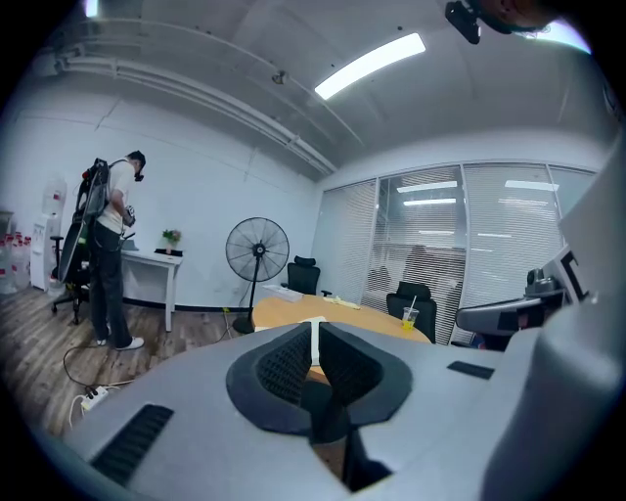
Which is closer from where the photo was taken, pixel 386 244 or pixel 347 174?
pixel 386 244

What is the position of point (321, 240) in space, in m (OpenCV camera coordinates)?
(0.136, -0.155, 2.499)

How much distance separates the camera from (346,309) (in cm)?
101.1

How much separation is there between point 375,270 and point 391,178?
1266 mm

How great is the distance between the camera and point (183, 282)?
5.021 feet

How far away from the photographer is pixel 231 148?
1776mm

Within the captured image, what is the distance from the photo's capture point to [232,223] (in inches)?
75.88

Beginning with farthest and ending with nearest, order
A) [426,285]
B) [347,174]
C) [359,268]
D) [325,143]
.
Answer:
[325,143]
[347,174]
[359,268]
[426,285]

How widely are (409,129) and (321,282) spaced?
271.2cm

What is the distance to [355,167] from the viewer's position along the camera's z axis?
2.228 meters

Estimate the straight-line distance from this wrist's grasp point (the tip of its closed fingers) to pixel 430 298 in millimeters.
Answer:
1578

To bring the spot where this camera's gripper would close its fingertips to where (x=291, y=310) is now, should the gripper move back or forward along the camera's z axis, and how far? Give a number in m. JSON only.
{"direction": "forward", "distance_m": 0.673}

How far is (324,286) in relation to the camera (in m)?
2.235

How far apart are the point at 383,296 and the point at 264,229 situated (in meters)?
1.639

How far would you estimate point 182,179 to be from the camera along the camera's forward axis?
1.410 meters

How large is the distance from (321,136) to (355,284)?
110.42 inches

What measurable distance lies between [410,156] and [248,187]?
233.7 centimetres

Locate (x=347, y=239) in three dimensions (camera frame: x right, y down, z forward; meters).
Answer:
(0.499, -0.146, 2.103)

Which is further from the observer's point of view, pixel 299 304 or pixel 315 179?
pixel 315 179

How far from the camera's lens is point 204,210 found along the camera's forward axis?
65.50 inches

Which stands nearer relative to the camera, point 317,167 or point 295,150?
point 295,150

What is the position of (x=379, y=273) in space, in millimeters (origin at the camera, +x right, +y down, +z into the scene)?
(795, 293, 1685)

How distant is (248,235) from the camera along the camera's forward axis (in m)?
1.678

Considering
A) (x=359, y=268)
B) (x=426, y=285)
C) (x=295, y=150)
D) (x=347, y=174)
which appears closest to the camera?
(x=426, y=285)

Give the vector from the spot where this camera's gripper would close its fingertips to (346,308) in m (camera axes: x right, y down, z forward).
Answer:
(0.238, 0.384, 0.916)

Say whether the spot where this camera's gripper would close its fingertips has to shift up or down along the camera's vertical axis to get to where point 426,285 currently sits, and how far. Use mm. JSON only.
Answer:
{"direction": "down", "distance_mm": 315}

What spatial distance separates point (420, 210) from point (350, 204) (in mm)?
1020
